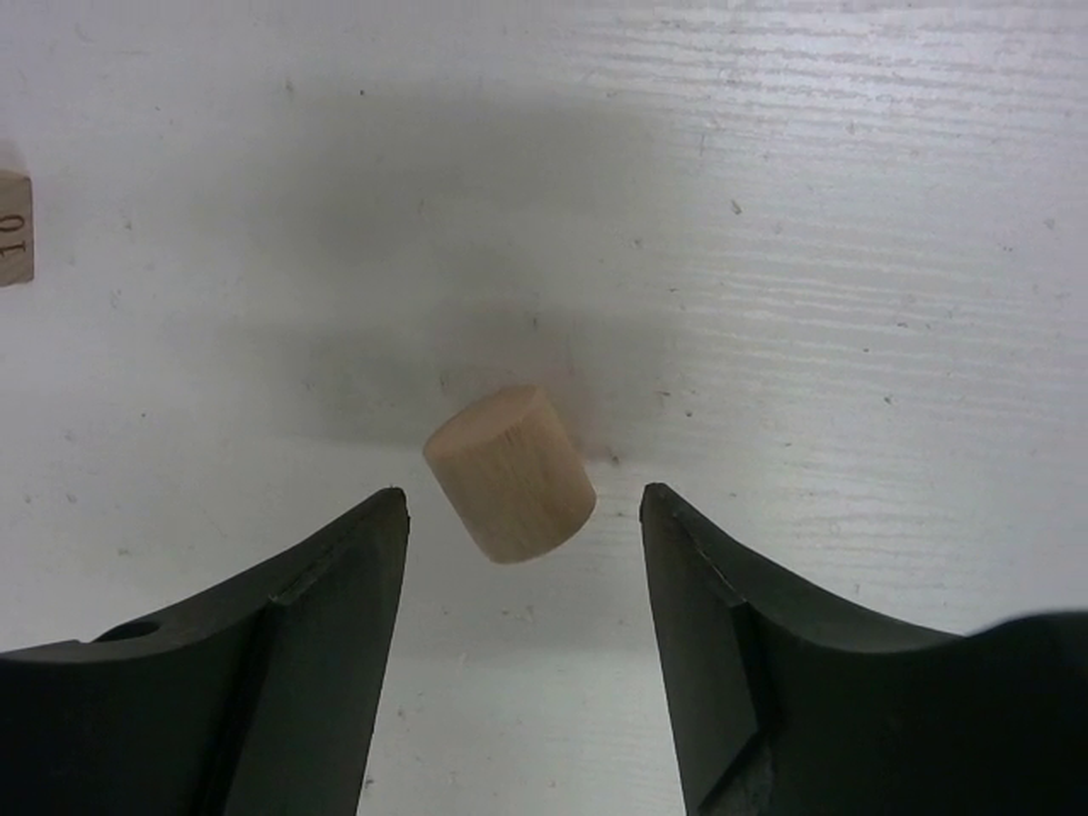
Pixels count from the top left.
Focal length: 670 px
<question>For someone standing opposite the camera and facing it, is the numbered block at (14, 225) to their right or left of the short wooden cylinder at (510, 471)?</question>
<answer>Right</answer>
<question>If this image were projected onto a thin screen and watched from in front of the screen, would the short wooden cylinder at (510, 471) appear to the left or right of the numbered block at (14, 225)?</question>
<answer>Right</answer>
